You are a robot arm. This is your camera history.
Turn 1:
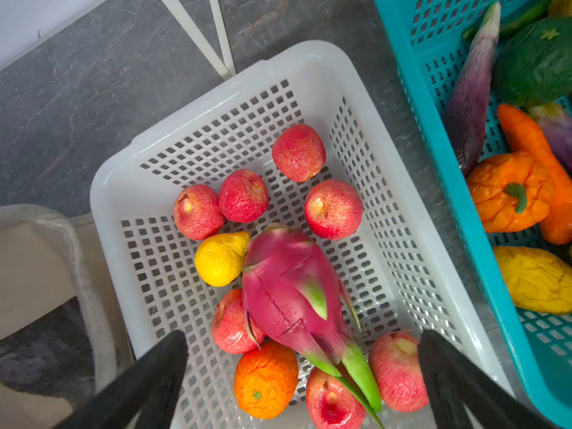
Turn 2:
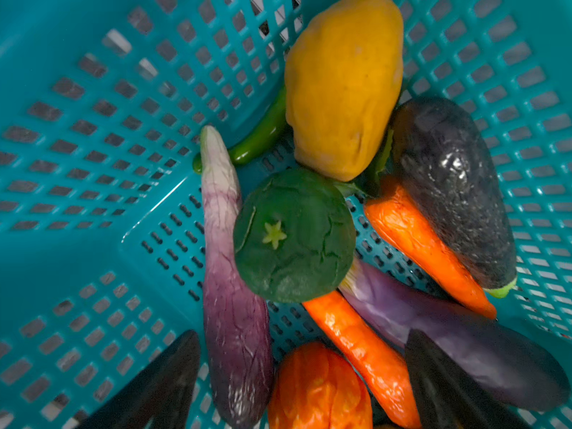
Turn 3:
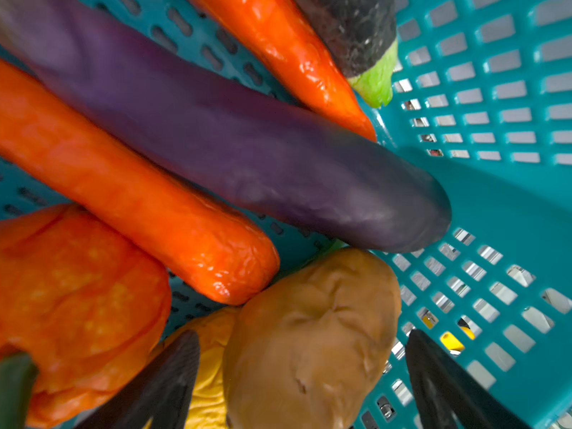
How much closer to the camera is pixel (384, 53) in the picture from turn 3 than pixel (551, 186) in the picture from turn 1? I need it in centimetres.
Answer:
10.2 cm
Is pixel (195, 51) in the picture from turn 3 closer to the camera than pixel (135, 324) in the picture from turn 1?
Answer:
yep
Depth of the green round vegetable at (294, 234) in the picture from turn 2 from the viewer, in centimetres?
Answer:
10.9 cm
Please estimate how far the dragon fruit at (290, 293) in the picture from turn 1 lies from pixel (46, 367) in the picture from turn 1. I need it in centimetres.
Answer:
20.2 cm
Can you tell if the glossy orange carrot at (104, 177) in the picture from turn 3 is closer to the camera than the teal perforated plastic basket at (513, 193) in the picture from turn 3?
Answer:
yep
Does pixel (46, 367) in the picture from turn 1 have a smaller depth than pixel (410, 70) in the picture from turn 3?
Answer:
nope
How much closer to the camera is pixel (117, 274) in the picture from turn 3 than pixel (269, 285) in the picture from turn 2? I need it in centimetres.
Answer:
2.9 cm
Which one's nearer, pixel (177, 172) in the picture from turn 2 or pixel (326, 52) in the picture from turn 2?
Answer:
pixel (326, 52) in the picture from turn 2
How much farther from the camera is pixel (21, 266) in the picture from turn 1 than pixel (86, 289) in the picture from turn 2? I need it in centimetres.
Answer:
9.9 cm
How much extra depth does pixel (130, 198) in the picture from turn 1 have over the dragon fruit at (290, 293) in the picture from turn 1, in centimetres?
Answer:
5.9 cm
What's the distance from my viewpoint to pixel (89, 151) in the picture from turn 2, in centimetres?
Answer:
10.7 cm
